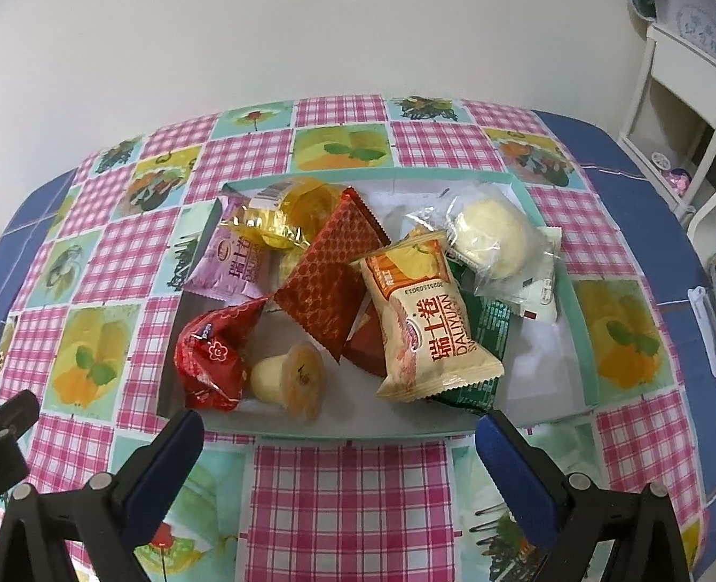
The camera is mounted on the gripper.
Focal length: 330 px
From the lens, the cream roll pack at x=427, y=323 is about 0.157 m away.
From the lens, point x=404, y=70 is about 0.401 m away.
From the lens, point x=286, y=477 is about 0.174 m away.
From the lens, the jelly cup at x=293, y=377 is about 0.177 m away.
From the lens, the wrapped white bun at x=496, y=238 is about 0.194 m away.
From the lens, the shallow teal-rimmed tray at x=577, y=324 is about 0.200 m away.
